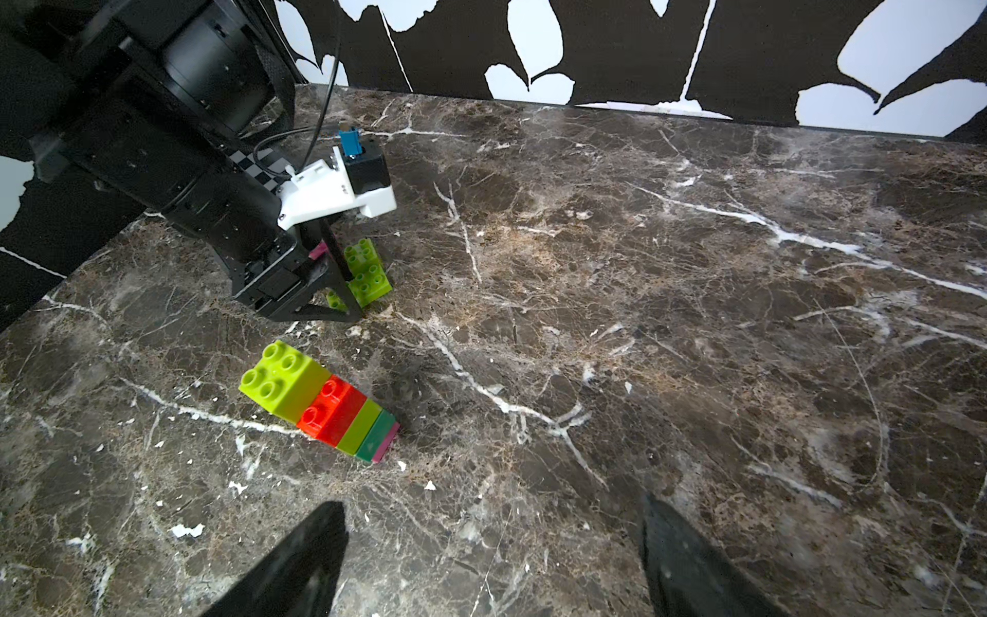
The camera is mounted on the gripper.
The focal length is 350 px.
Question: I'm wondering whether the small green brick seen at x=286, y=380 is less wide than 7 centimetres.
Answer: yep

